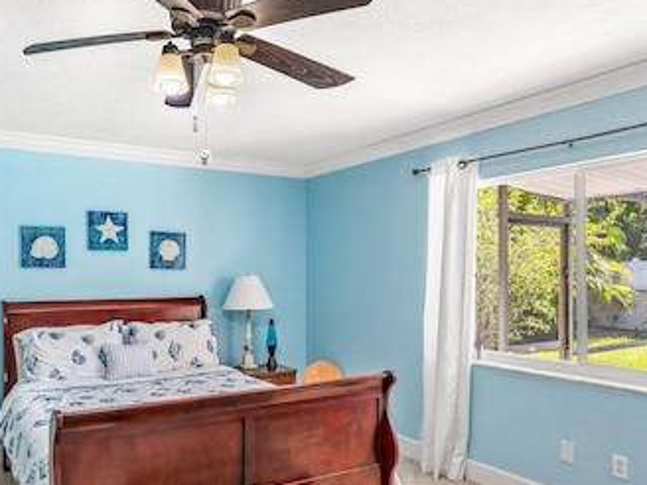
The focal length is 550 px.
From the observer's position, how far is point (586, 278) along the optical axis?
11.1 feet

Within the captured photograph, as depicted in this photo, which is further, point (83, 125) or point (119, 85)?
point (83, 125)

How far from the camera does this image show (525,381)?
139 inches

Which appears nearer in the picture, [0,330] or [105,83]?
[105,83]

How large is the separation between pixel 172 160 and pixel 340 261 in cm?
169

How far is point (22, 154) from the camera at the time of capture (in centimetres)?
387

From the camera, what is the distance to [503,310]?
3862mm

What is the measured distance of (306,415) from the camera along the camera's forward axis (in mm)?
2519

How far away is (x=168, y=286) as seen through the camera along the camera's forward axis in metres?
4.52

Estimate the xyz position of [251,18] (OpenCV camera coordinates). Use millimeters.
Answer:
(-233, -680, 1726)

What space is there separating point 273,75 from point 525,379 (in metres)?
2.36

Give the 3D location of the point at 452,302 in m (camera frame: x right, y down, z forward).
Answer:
(0.83, 0.41, 3.76)

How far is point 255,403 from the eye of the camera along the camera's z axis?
7.66 ft

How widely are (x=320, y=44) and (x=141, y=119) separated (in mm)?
1554

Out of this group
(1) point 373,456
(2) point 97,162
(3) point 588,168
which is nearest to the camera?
(1) point 373,456

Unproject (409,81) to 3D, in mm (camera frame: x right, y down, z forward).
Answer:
(439, -859, 3142)

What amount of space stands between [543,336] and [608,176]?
3.32 ft

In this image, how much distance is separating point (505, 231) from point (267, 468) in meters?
2.35

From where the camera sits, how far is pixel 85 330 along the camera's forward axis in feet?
12.2

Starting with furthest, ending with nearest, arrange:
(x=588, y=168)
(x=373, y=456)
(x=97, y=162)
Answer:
(x=97, y=162) > (x=588, y=168) > (x=373, y=456)

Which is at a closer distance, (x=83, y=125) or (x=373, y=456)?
(x=373, y=456)

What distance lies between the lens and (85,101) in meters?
3.18

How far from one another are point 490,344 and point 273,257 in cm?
211
